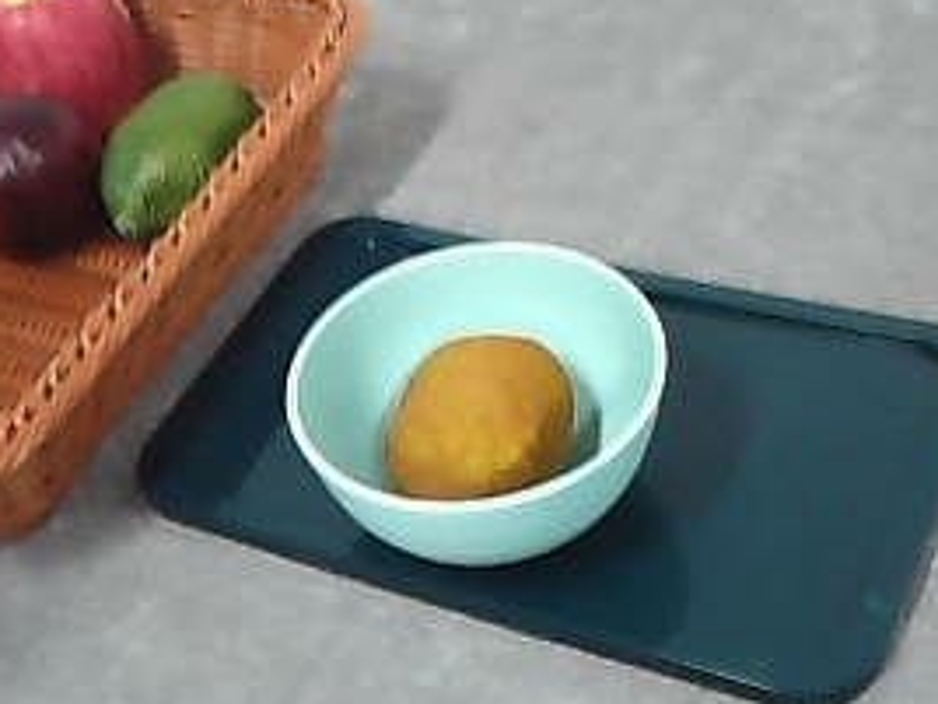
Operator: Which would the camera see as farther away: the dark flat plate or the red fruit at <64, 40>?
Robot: the red fruit
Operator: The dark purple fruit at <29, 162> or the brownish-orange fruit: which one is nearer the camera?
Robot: the brownish-orange fruit
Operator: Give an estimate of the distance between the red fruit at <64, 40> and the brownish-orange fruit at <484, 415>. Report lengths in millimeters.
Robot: about 276 millimeters
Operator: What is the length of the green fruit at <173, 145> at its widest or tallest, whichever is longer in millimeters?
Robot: about 77 millimeters
